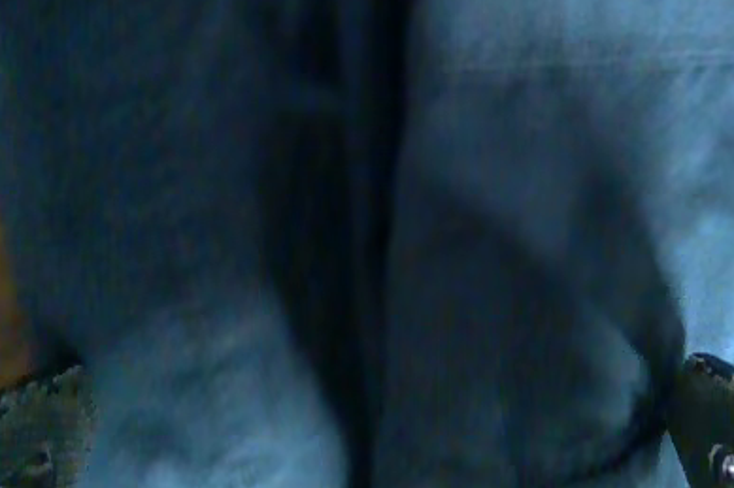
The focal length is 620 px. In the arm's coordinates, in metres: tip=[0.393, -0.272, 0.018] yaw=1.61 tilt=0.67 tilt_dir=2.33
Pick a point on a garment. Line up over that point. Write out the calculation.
Garment: at (317, 51)
Where the gripper would land: (321, 352)
Error right in the picture ≈ -0.001 m
Error up in the picture ≈ 0.055 m
Picture right, in the arm's axes = (cos(yaw), sin(yaw)) = (cos(1.61), sin(1.61)) = (-0.039, 0.999)
Picture up, in the arm's axes = (-sin(yaw), cos(yaw)) = (-0.999, -0.039)
Move = error right × picture right + error up × picture up = -0.001 × (-0.039, 0.999) + 0.055 × (-0.999, -0.039) = (-0.055, -0.003) m
New position = tip + move = (0.393, -0.272) + (-0.055, -0.003) = (0.338, -0.275) m
Length of the move = √((-0.055)² + (-0.003)²) = 0.055 m
Already lined up (within 0.02 m)? 0.055 ≥ 0.02, so no
